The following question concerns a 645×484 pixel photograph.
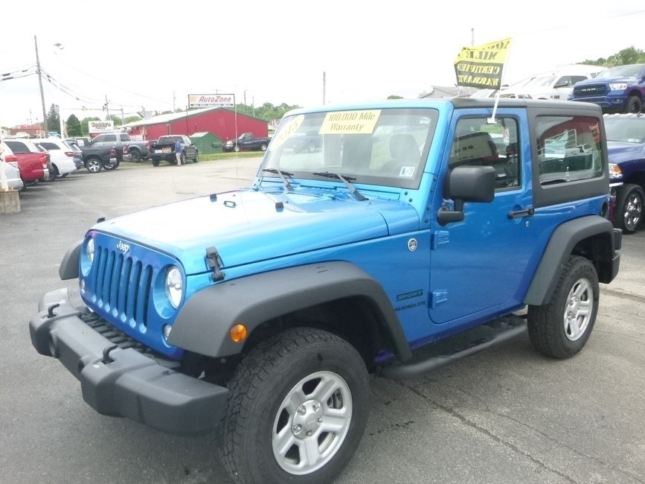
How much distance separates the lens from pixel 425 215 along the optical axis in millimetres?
3205

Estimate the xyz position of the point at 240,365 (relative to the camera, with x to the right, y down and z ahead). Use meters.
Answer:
(-0.38, 0.58, 2.63)

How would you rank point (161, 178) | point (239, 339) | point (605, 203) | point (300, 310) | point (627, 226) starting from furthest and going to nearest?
point (161, 178) > point (627, 226) > point (605, 203) > point (300, 310) > point (239, 339)

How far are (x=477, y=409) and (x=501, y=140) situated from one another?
1779 millimetres

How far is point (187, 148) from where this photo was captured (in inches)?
1260

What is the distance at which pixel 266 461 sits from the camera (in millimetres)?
2557

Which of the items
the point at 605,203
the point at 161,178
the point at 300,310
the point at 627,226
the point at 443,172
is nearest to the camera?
the point at 300,310

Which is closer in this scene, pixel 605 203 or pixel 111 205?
pixel 605 203

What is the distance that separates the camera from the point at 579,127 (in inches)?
177

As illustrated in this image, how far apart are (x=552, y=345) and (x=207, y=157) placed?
3556 centimetres

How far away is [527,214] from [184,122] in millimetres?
50748

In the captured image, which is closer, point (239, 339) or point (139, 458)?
point (239, 339)

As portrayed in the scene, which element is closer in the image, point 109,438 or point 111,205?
point 109,438

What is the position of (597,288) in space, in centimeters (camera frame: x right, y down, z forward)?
(224, 38, 465)

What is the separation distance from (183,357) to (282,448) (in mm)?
637

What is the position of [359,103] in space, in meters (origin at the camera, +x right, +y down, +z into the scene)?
(0.26, -0.97, 3.97)

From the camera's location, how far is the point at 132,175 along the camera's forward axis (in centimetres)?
2460

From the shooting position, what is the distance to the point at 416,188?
3256mm

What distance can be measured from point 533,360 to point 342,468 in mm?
2255

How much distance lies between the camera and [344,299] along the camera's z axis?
2.99 m

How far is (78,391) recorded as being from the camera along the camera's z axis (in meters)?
3.99

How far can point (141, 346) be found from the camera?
2849 millimetres

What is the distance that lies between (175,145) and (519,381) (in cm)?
2906
